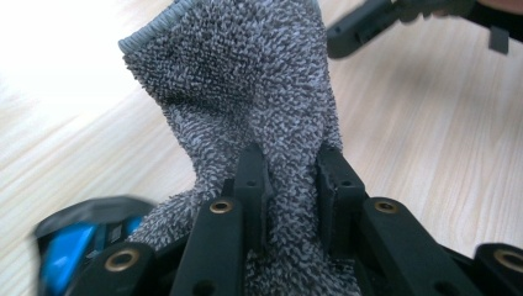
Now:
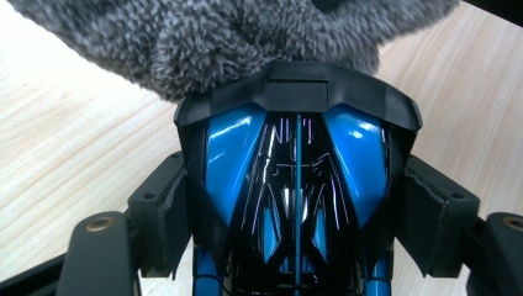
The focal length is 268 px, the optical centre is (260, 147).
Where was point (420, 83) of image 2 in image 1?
[356, 66]
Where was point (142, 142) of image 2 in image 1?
[91, 137]
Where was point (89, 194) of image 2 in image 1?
[39, 189]
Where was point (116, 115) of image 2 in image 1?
[64, 114]
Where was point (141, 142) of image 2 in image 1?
[90, 138]
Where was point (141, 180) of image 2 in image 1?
[90, 173]
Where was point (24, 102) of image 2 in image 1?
out of view
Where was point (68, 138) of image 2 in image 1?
[15, 139]
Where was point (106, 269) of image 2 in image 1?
on the gripper
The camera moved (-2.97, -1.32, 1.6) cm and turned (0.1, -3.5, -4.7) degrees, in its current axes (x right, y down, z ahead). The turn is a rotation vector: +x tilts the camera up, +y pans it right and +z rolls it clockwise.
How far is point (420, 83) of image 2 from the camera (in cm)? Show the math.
Match in image 1: (356, 66)
Lens distortion: small
With the camera's turn undone = (356, 66) rotated by (-0.1, 3.5, 4.7) degrees = (381, 74)
Disparity in x = 381 − 420 = -39 px
Pixels from centre = 381 − 260 = 121 px
Depth = (focal length × move right − pixels from centre × move ahead) ÷ disparity = (268 × (-2.97) − 121 × 1.6) ÷ (-39) = (-795.96 − 193.6) ÷ (-39) = -989.56 ÷ (-39) = 25.4 cm
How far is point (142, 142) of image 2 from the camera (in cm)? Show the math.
Match in image 1: (91, 137)
Lens distortion: small
With the camera's turn undone = (91, 137) rotated by (-0.1, 3.5, 4.7) degrees = (114, 125)
Disparity in x = 114 − 142 = -28 px
Pixels from centre = 114 − 260 = -146 px
Depth = (focal length × move right − pixels from centre × move ahead) ÷ disparity = (268 × (-2.97) − (-146) × 1.6) ÷ (-28) = (-795.96 − (-233.6)) ÷ (-28) = -562.36 ÷ (-28) = 20.1 cm
